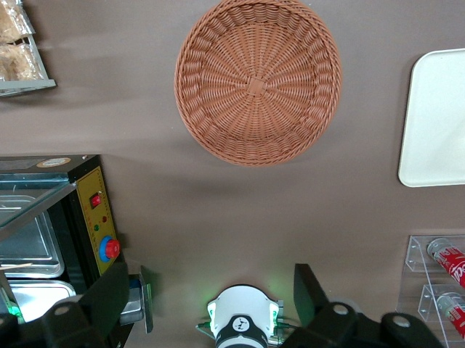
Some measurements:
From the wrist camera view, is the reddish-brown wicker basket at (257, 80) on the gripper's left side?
no
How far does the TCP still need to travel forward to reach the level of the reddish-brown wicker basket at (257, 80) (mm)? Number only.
404
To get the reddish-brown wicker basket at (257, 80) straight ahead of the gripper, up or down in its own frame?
up
